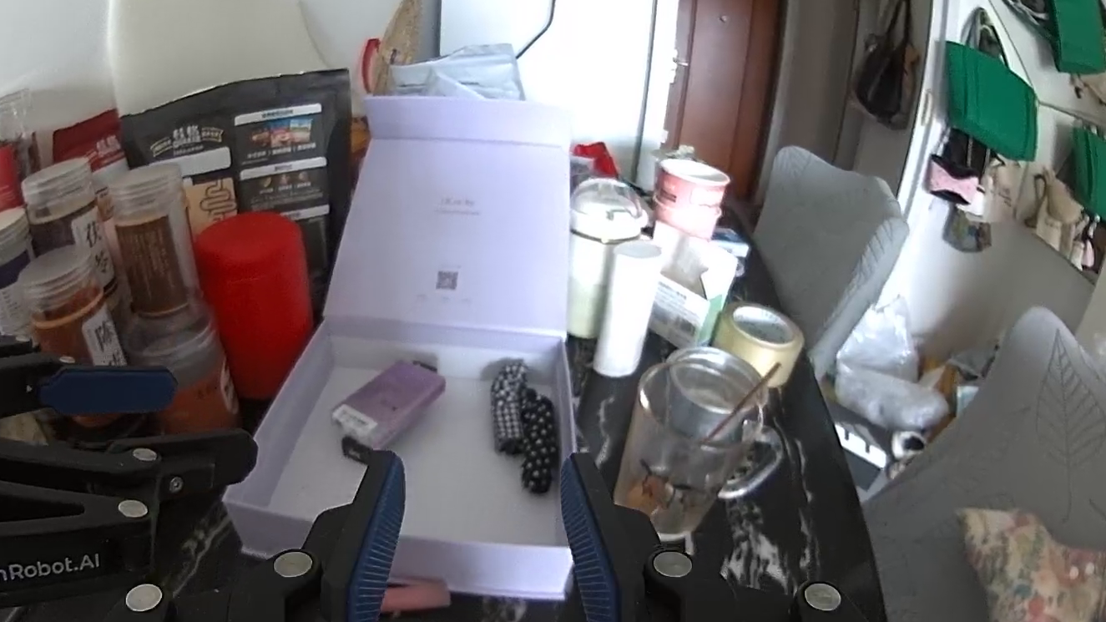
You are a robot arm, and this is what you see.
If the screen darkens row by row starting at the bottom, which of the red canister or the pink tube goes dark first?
the pink tube

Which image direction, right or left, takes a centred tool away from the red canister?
right

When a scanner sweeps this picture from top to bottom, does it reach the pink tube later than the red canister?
yes

